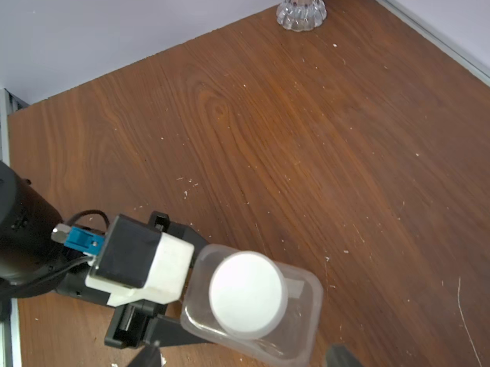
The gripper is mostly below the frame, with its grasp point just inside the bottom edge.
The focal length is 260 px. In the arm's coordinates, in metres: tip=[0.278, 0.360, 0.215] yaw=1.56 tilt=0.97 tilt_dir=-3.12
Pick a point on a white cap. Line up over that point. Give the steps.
White cap: pixel (246, 285)
Spot straight below the gripper: (243, 364)
Offset right in the picture ≈ 0.006 m
Offset up in the picture ≈ 0.031 m
Picture right, in the arm's axes = (cos(yaw), sin(yaw)) = (cos(1.56), sin(1.56)) = (0.011, 1.000)
Picture up, in the arm's axes = (-sin(yaw), cos(yaw)) = (-1.000, 0.011)
Move = offset right × picture right + offset up × picture up = 0.006 × (0.011, 1.000) + 0.031 × (-1.000, 0.011) = (-0.031, 0.006) m
Goal = tip + move = (0.278, 0.360) + (-0.031, 0.006) = (0.247, 0.366) m
Distance to move = √((-0.031)² + 0.006²) = 0.032 m
Lined up before the move (within 0.02 m)? 0.032 ≥ 0.02, so no
